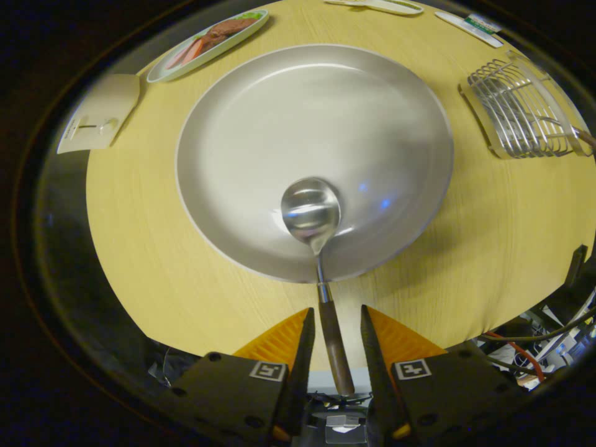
I wonder if the surface at (402, 133) is further away from the camera than the surface at (357, 298). Return a boolean.
=> false
the depth at the surface at (431, 97)? Use a full sentence.
=> The z-distance from the camera to the surface at (431, 97) is 3.7 inches.
How far away from the viewer does the surface at (396, 200) sit? Use a full sentence.
=> Relative to the camera, the surface at (396, 200) sits at a depth of 5.1 inches.
depth from camera for the surface at (482, 133)
Use a full sentence.
=> From where the picture was taken, the surface at (482, 133) is about 4.3 inches away.
Would you say the surface at (230, 101) is behind the surface at (465, 171), depth-wise, from the camera's view? Return a boolean.
=> true
Roughly how far is the surface at (396, 200) from the surface at (431, 97) in the actual scene? Use a full sentence.
=> Taking depth into account, the surface at (396, 200) and the surface at (431, 97) are 3.9 inches apart.
